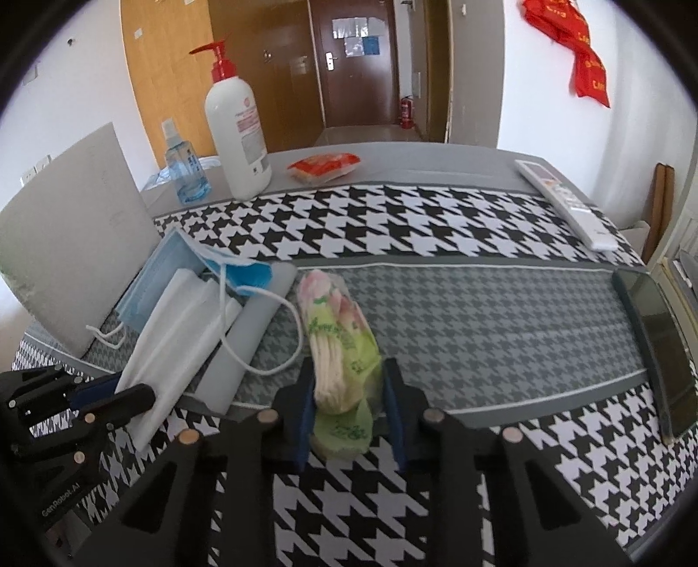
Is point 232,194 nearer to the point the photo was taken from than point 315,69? yes
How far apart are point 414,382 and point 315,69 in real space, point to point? around 3.760 m
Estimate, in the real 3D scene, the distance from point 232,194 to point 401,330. around 0.277 m
